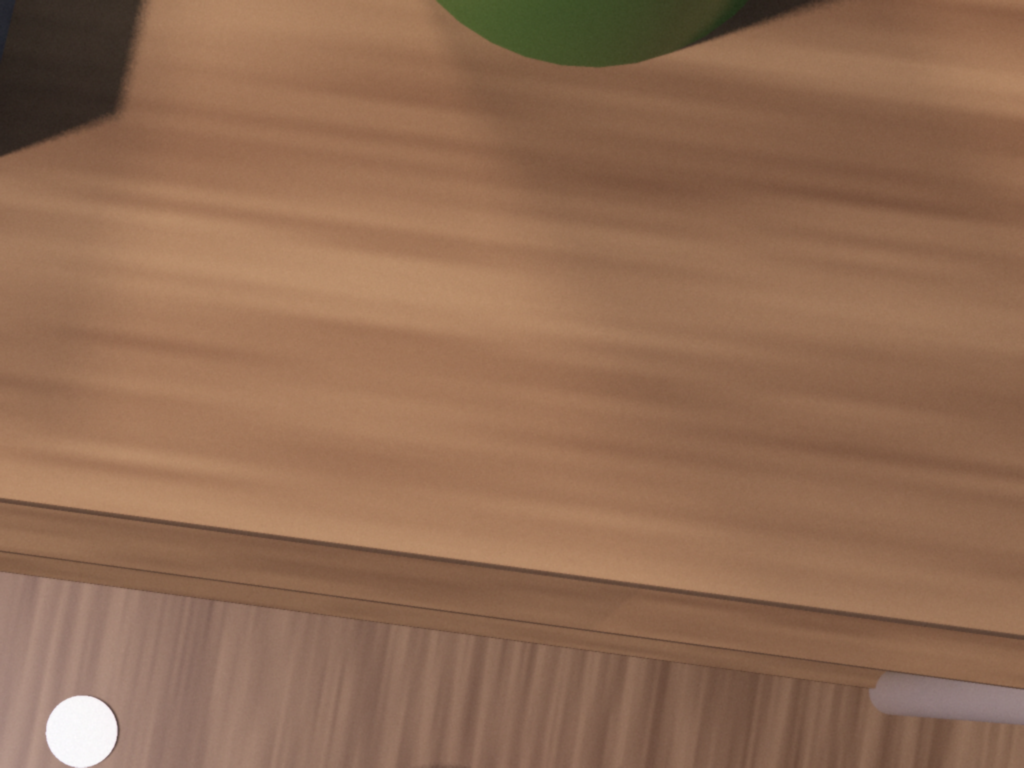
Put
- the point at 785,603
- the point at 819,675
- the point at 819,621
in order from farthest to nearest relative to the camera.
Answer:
the point at 819,675 > the point at 819,621 > the point at 785,603

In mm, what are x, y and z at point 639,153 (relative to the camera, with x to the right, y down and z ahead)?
(18, -32, 348)

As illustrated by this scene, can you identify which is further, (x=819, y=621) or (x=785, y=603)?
(x=819, y=621)

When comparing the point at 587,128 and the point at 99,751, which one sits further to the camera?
the point at 99,751

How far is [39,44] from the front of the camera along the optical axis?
0.35 metres

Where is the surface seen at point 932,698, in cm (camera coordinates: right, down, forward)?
(12.9, 9.6, 76.4)

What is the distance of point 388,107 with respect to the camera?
1.143 ft

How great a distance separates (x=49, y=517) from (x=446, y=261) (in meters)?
0.29

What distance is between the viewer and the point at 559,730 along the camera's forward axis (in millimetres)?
893

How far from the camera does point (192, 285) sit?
13.59 inches

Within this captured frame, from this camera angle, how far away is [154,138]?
0.35m

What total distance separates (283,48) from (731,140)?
0.209 feet

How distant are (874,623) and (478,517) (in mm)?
288

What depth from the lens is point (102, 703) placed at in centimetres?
89.1

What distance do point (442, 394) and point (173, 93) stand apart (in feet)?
0.18

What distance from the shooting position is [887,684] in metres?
0.85

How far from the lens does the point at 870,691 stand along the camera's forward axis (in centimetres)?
89.1
